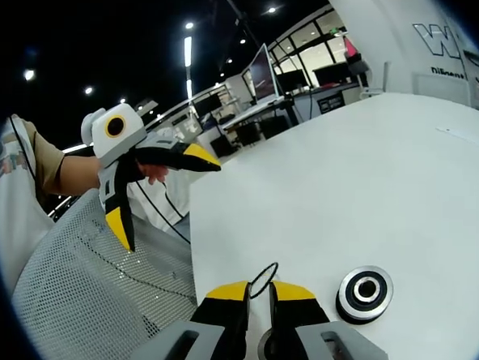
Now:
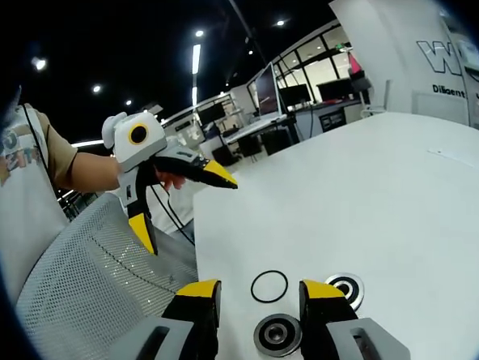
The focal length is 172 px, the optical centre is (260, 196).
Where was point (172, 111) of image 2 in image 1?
[168, 106]
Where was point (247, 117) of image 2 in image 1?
[244, 106]
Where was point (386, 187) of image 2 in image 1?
[397, 165]
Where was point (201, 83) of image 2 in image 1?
[195, 75]
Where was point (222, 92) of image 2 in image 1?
[217, 83]
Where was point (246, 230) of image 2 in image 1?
[244, 219]
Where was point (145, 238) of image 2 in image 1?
[120, 234]
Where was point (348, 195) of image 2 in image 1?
[356, 174]
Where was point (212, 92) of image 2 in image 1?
[207, 83]
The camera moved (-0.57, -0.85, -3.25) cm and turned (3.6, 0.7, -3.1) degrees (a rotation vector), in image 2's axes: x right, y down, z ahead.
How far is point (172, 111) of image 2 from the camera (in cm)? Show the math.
Same point in image 1: (168, 106)
Lens distortion: too large to triangulate
Estimated depth ≈ 356.2 cm
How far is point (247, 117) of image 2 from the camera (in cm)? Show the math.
Same point in image 1: (244, 106)
Lens distortion: too large to triangulate
Estimated depth ≈ 350.9 cm
